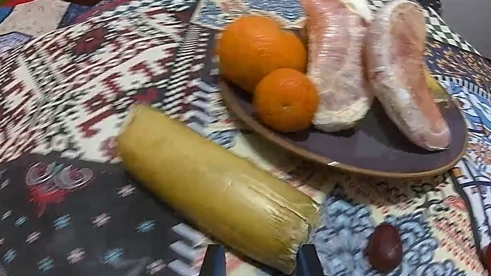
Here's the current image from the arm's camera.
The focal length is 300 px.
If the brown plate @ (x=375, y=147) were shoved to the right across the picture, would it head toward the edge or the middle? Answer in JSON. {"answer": "the edge"}
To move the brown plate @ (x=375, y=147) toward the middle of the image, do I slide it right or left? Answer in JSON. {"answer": "left"}
